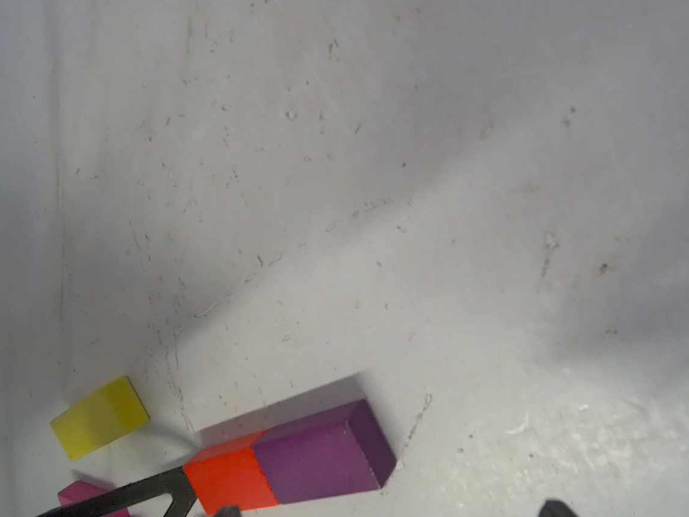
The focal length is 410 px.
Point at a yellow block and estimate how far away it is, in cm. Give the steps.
Location: (110, 414)
Opposite edges: (86, 397), (110, 441)
Size in pixels = sqrt((110 - 86)^2 + (441 - 397)^2) = 50 px
True size ≈ 2.8 cm
Distance from the camera = focal length * true size / size in pixels = 410 * 2.8 / 50 = 23.0 cm
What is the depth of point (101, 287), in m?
0.223
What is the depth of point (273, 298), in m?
0.167
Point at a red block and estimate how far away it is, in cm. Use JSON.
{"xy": [223, 472], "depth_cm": 19.3}
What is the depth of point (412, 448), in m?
0.156
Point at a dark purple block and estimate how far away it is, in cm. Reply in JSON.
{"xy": [324, 454], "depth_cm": 15.8}
